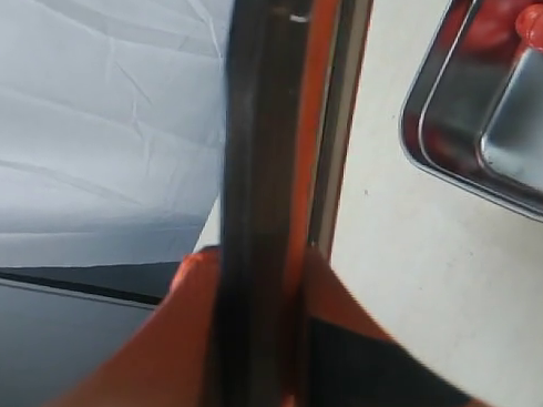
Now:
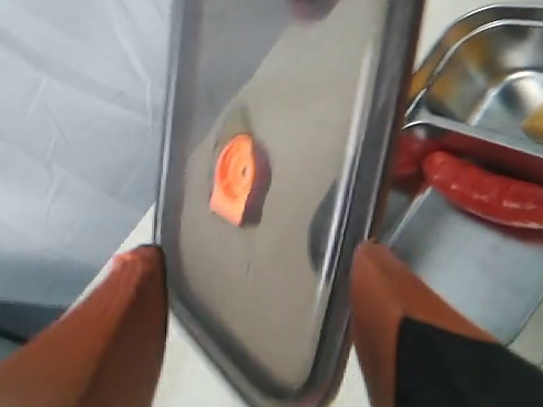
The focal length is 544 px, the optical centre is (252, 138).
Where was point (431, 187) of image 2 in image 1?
[530, 47]
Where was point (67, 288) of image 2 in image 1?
[184, 244]
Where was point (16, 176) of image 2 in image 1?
[110, 143]
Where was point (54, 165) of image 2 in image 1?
[142, 125]
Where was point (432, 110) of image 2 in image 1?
out of view
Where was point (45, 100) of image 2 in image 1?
[118, 64]
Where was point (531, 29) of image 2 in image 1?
out of view
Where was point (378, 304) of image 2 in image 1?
on the gripper
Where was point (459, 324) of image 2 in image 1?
on the gripper
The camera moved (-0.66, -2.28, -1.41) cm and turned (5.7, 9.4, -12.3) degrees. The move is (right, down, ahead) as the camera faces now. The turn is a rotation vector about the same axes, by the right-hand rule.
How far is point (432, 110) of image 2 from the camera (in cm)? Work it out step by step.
In image 1: out of view, so can't triangulate
Depth ≈ 37.3 cm
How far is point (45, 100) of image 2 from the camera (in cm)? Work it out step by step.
In image 1: (118, 64)
Lens distortion: small
With the camera's turn undone = (118, 64) rotated by (-5.7, -9.4, 12.3) degrees = (36, 78)
Shift in y = 78 − 100 = -22 px
Pixels from centre = 78 − 138 = -60 px
Depth = (focal length × move down − pixels from centre × move ahead) / shift = (544 × (-2.28) − (-60) × (-1.41)) / (-22) = (-1240.32 − 84.6) / (-22) = -1324.92 / (-22) = 60.2 cm
